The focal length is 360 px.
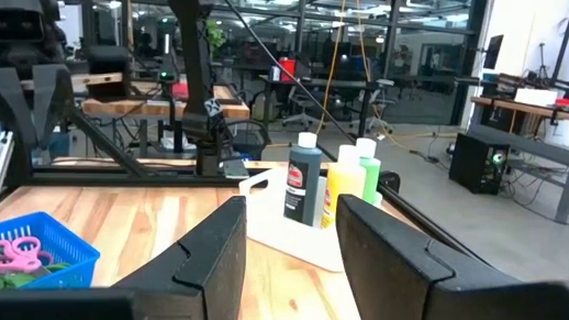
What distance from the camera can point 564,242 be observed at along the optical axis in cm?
269.8

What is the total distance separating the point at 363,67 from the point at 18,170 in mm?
4567

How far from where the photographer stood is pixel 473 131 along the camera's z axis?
11.990ft

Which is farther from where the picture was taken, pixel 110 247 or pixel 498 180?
pixel 498 180

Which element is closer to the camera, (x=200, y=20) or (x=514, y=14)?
(x=200, y=20)

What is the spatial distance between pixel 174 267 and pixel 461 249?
0.590 m

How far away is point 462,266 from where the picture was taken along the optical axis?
6.8 cm

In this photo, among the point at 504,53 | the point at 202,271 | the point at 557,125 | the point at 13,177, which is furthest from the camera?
the point at 504,53

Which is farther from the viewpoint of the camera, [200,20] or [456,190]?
[456,190]

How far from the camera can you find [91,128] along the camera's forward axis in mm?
660

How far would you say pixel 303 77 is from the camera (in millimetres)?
4372

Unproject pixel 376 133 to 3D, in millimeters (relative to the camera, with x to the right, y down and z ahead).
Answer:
(1288, -375, 5143)

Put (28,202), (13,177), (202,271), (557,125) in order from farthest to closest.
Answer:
1. (557,125)
2. (13,177)
3. (28,202)
4. (202,271)

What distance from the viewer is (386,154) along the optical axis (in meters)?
4.673

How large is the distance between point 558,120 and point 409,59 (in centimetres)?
222.7

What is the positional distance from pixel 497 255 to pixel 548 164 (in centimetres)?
163.3

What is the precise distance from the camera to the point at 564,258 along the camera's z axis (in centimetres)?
245.6

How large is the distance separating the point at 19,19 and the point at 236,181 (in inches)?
19.67

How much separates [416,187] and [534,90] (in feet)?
4.307

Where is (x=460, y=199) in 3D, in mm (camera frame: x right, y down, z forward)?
(1602, 359, 3349)

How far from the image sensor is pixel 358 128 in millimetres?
4967

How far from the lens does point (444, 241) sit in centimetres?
59.7

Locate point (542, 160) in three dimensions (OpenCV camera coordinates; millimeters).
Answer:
(2443, -1, 3512)
